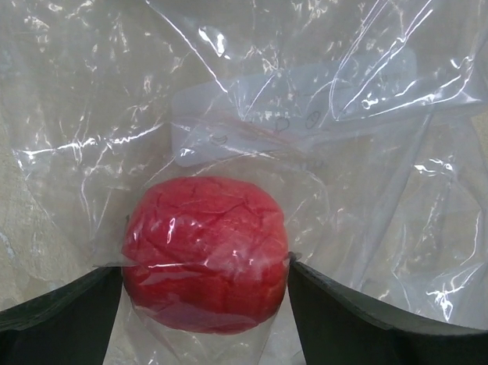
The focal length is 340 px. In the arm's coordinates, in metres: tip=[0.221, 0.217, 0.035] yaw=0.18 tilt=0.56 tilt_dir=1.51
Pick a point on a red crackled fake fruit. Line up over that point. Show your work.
Red crackled fake fruit: at (207, 249)
Spot straight below the gripper: (202, 265)
Gap right in the picture ≈ -0.003 m
Gap up in the picture ≈ 0.018 m
Picture right, in the arm's axes = (cos(yaw), sin(yaw)) = (cos(0.18), sin(0.18)) = (0.984, 0.179)
Picture up, in the arm's axes = (-sin(yaw), cos(yaw)) = (-0.179, 0.984)
Move = gap right × picture right + gap up × picture up = -0.003 × (0.984, 0.179) + 0.018 × (-0.179, 0.984) = (-0.006, 0.017) m
Target = tip + move = (0.221, 0.217) + (-0.006, 0.017) = (0.215, 0.234) m
Distance to move = √((-0.006)² + 0.017²) = 0.018 m
Lined up before moving (within 0.02 m)? 0.018 < 0.02, so yes
